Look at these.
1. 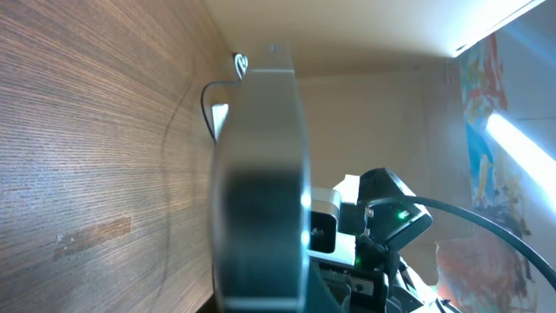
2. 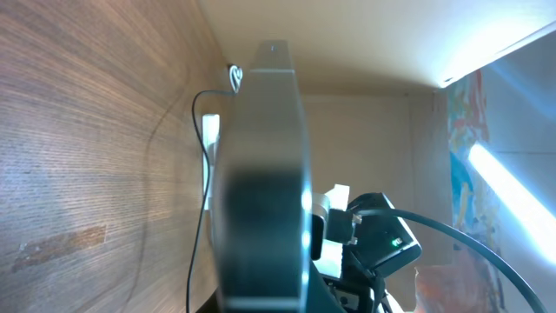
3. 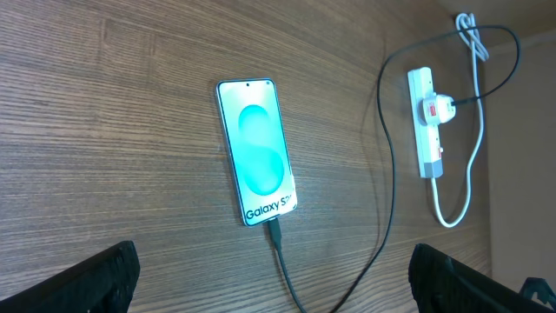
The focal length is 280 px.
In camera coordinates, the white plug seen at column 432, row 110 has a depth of 48.5 cm.
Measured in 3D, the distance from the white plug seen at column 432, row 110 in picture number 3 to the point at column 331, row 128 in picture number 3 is 22.7 cm.
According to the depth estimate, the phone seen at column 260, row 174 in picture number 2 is 5.1 cm from the camera.
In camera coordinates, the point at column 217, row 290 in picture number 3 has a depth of 26.3 cm.
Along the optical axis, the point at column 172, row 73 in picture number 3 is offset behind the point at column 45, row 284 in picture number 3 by 18.3 cm.
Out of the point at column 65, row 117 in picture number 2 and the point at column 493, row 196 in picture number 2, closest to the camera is the point at column 65, row 117 in picture number 2.
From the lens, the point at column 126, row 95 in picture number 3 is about 22.3 cm away.
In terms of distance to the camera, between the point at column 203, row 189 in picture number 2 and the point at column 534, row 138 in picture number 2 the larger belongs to the point at column 534, row 138 in picture number 2.
